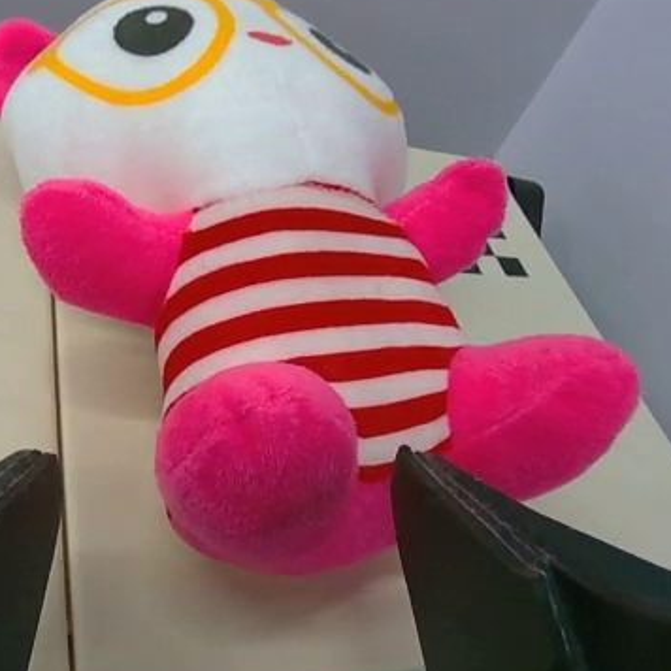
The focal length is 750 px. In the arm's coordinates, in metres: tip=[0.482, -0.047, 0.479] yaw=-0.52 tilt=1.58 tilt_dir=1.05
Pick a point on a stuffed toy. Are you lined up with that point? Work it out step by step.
Stuffed toy: pixel (212, 155)
Spot straight below the gripper: (211, 454)
Offset right in the picture ≈ -0.006 m
Offset up in the picture ≈ 0.073 m
Picture right, in the arm's axes = (cos(yaw), sin(yaw)) = (cos(-0.52), sin(-0.52)) = (0.868, -0.497)
Picture up, in the arm's axes = (-sin(yaw), cos(yaw)) = (0.497, 0.868)
Move = offset right × picture right + offset up × picture up = -0.006 × (0.868, -0.497) + 0.073 × (0.497, 0.868) = (0.031, 0.066) m
New position = tip + move = (0.482, -0.047) + (0.031, 0.066) = (0.513, 0.019) m
Length of the move = √(0.031² + 0.066²) = 0.073 m
Lined up (within 0.02 m)? 0.073 ≥ 0.02, so no
